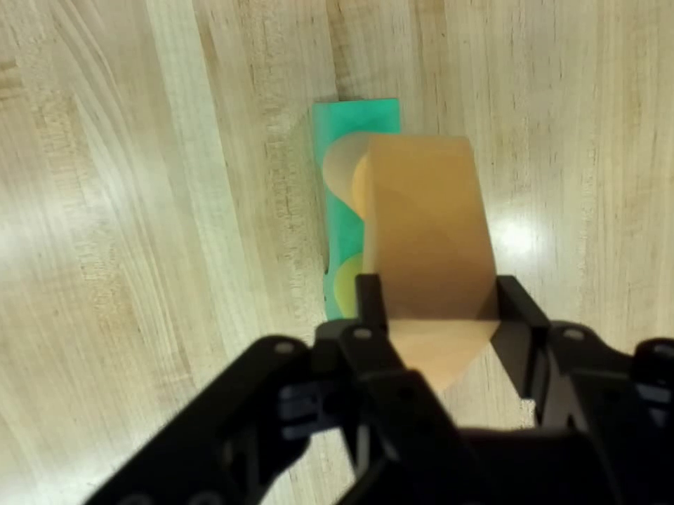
pixel (505, 458) camera range (mm)	88
pixel (237, 227) z-depth (mm)	350
pixel (146, 124) distance to camera (mm)	322
viewer distance to pixel (616, 134) (mm)	379
real distance pixel (24, 334) to pixel (616, 134) (mm)	439
depth to pixel (277, 199) (mm)	349
pixel (277, 199) ↔ pixel (237, 227) distance (mm)	33
